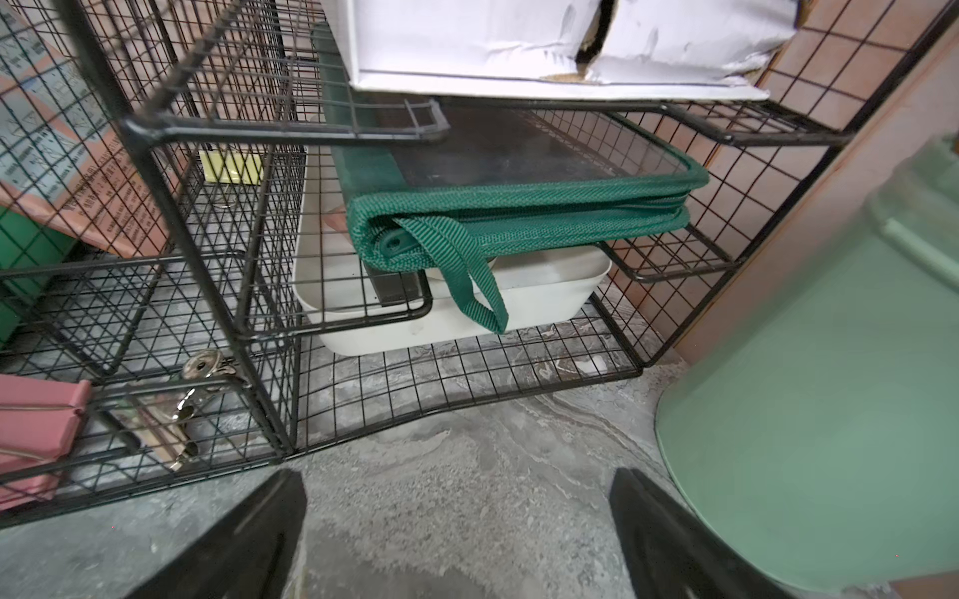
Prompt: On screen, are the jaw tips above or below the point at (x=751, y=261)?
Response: Below

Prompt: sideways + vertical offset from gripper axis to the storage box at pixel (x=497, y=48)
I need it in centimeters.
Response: 0.9 centimeters to the right / 10.5 centimeters up

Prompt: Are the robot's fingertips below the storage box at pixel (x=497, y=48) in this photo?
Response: Yes

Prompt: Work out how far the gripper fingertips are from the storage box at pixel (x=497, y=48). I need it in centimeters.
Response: Approx. 12.0 centimeters

